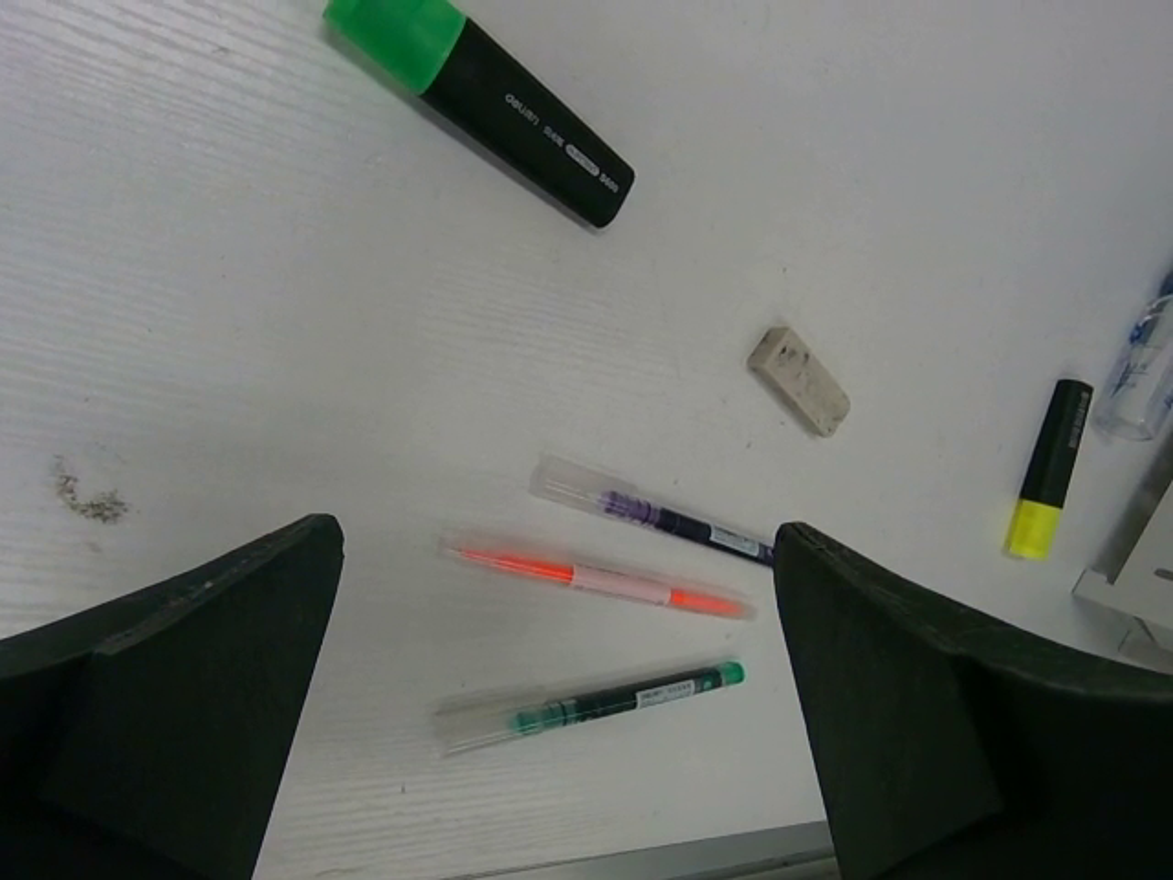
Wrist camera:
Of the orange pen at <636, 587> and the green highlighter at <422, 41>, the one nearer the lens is the green highlighter.
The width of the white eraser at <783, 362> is 2cm.
